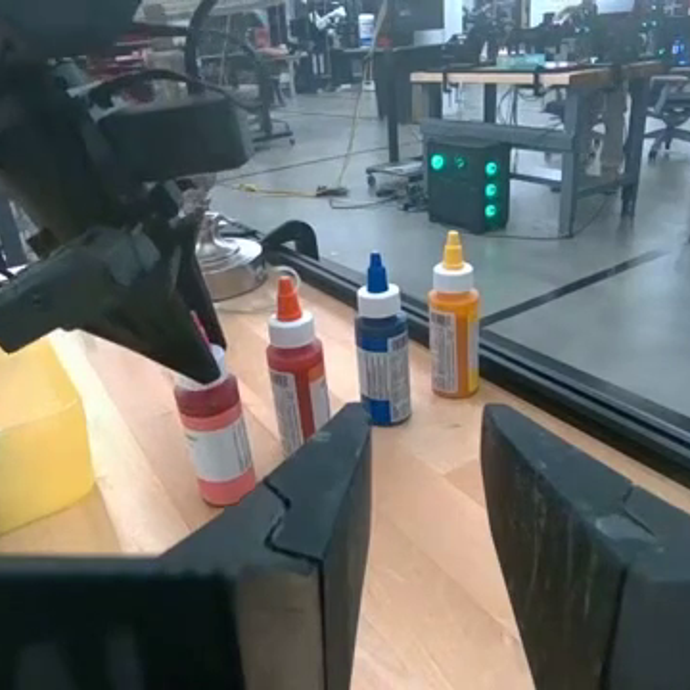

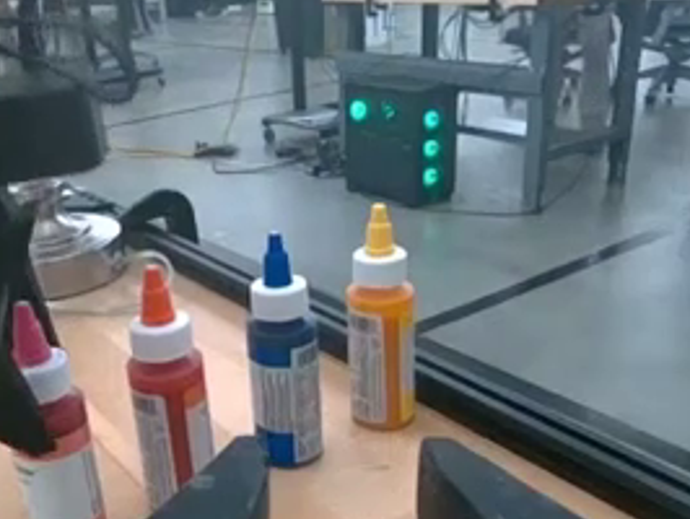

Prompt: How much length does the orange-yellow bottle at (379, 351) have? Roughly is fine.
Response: Approximately 5 in.

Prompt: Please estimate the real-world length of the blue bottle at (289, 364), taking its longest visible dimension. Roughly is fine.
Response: Approximately 5 in.

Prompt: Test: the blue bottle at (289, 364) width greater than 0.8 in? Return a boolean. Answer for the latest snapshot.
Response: True

